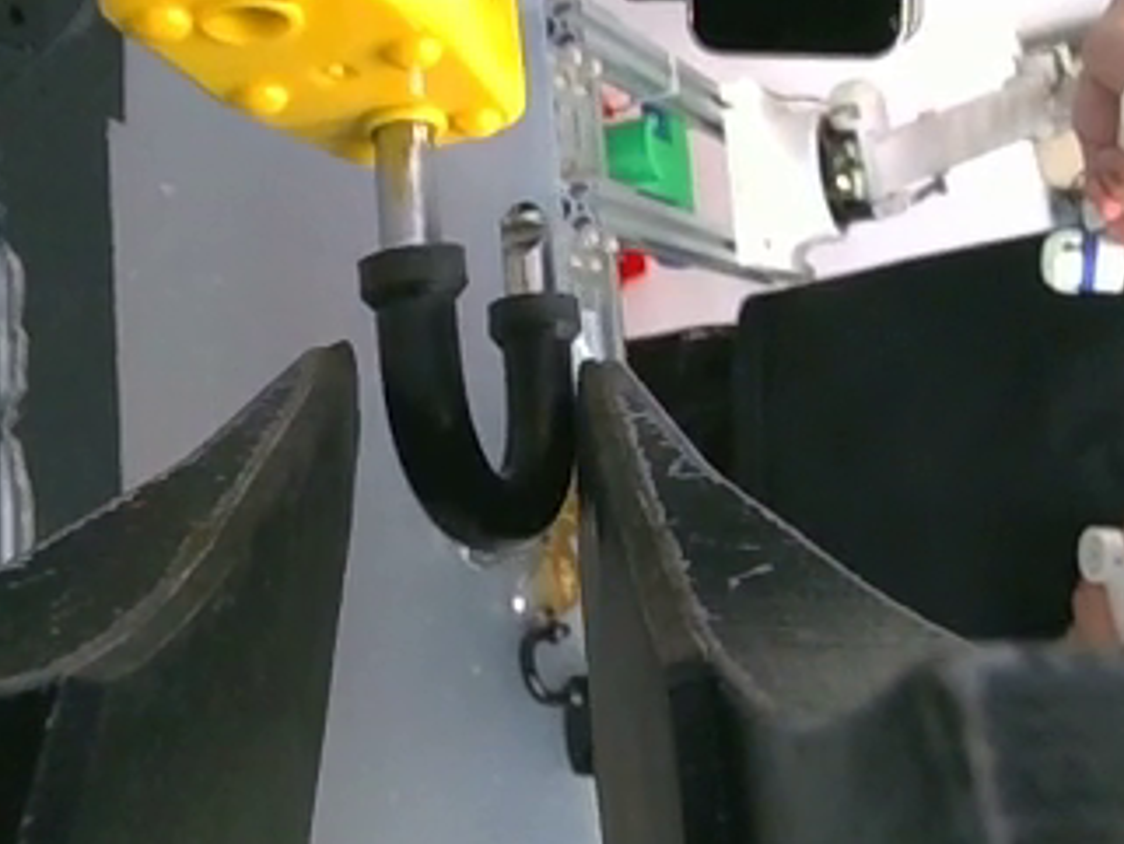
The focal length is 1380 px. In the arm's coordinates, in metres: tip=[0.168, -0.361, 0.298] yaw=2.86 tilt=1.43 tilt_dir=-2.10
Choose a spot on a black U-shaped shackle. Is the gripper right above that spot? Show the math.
Black U-shaped shackle: at (460, 450)
Spot straight below the gripper: (466, 385)
Gap right in the image: about -0.014 m
Gap up in the image: about -0.011 m
Image right, in the arm's axes = (cos(yaw), sin(yaw)) = (cos(2.86), sin(2.86)) = (-0.961, 0.278)
Image up, in the arm's axes = (-sin(yaw), cos(yaw)) = (-0.278, -0.961)
Move = gap right * image right + gap up * image up = -0.014 * (-0.961, 0.278) + (-0.011) * (-0.278, -0.961) = (0.017, 0.007) m
Target = tip + move = (0.168, -0.361) + (0.017, 0.007) = (0.185, -0.354) m
Length of the move = sqrt(0.017^2 + 0.007^2) = 0.018 m
Lined up (within 0.02 m)? 0.018 < 0.02, so yes
